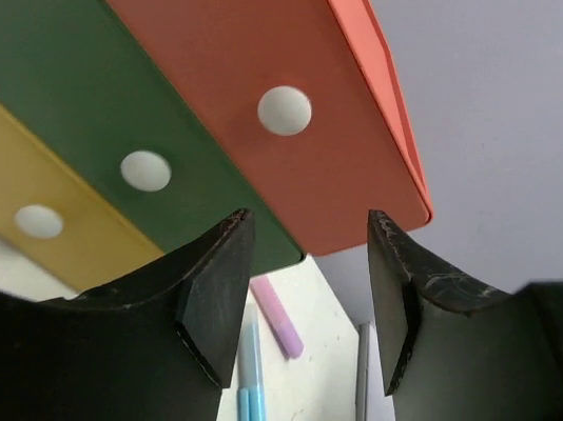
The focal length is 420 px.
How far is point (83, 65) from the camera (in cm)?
16.1
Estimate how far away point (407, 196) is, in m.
0.20
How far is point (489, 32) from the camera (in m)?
0.51
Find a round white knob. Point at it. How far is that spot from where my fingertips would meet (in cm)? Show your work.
Where the fingertips would meet: pixel (309, 219), depth ~ 14.9 cm
Round white knob: pixel (284, 109), depth ~ 16.6 cm
Forward = object depth - fingertip depth = 16.6 - 14.9 = 1.7 cm
Right of the fingertips ~ -1.1 cm
Down from the fingertips ~ -4.2 cm
Total distance = sqrt(forward**2 + right**2 + down**2) = sqrt(1.7**2 + (-1.1)**2 + (-4.2)**2) = 4.7 cm
